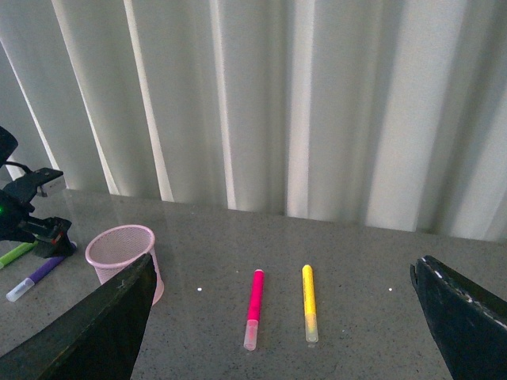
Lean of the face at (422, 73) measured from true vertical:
2 degrees
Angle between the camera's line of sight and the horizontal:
28 degrees
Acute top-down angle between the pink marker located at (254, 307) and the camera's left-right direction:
84 degrees
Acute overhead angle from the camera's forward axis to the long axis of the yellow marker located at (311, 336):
6 degrees
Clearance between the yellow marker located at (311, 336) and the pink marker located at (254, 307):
0.060m
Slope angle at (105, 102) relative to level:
87 degrees
